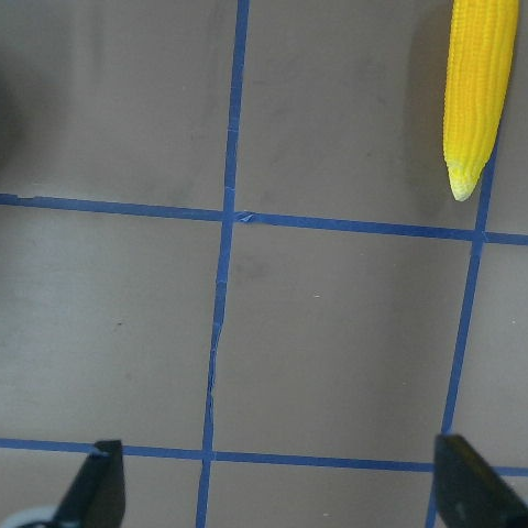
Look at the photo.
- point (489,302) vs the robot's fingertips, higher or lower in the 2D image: higher
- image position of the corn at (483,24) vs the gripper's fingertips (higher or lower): higher
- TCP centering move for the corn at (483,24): 0.181 m right, 0.223 m up
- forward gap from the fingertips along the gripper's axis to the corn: 0.271 m
